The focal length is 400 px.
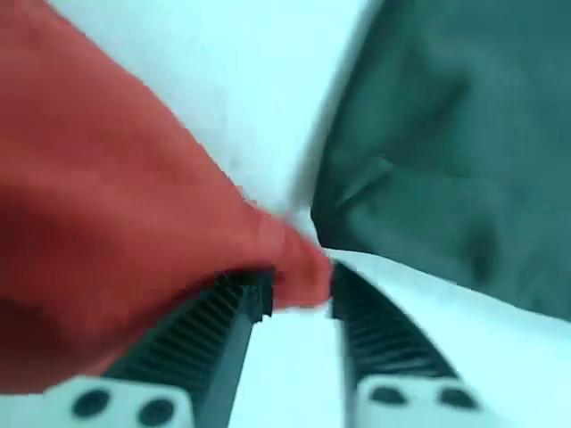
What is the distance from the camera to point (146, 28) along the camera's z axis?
0.512 feet

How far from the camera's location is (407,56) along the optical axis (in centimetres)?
15.1

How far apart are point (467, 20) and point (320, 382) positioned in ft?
0.532

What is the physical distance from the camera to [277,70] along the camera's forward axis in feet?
0.532

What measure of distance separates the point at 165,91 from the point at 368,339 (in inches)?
4.83

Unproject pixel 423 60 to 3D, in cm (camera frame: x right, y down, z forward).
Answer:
(4.8, -5.8, 15.1)

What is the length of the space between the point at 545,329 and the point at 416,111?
12.3 cm

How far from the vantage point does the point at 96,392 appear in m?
0.074

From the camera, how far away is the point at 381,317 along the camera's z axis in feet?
0.340

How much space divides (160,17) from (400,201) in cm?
11.5

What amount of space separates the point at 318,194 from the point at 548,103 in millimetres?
98

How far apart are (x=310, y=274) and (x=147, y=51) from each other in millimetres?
107

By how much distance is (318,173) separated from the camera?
0.530 feet

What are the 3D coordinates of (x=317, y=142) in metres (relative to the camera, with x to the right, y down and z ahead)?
(0.009, -0.030, 0.168)

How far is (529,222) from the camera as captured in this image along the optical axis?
14.9 cm

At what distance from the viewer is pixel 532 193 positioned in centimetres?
15.2

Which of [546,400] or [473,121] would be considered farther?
[546,400]

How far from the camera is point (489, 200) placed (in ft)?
0.473

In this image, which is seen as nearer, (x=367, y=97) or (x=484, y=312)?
(x=367, y=97)

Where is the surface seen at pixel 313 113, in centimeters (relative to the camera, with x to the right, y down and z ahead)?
(0.8, -4.2, 16.6)
